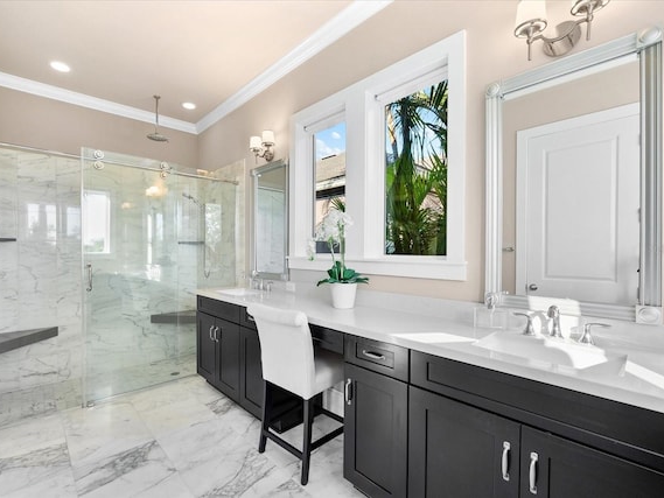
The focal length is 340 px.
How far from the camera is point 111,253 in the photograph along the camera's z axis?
282cm

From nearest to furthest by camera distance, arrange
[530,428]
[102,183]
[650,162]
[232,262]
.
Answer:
1. [530,428]
2. [650,162]
3. [102,183]
4. [232,262]

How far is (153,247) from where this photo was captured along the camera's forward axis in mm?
3062

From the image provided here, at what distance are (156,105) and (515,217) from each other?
3.73 meters

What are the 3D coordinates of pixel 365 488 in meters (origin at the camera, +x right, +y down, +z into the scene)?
(0.15, 1.07, 1.52)

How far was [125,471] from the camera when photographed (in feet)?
5.68

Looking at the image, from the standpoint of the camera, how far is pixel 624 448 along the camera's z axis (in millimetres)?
892

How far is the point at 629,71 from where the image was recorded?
1.31 metres

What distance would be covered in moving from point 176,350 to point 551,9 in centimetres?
355

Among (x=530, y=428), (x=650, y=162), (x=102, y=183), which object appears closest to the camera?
(x=530, y=428)

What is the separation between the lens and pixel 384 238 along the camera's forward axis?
2.28 m

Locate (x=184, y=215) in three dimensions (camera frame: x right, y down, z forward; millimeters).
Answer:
(-1444, -331, 3256)

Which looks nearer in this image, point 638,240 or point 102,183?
point 638,240

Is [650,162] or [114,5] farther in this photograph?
[114,5]

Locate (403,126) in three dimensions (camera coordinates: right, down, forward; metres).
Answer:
(0.45, -0.79, 2.19)

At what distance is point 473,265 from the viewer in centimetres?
174

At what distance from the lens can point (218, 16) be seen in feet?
7.51

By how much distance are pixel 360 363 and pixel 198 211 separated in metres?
2.51

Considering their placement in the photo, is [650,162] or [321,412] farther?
[321,412]

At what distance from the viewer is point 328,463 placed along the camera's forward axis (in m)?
1.86

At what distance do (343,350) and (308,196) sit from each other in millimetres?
1545

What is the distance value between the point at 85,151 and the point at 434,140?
8.53 feet

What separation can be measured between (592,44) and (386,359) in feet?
4.99
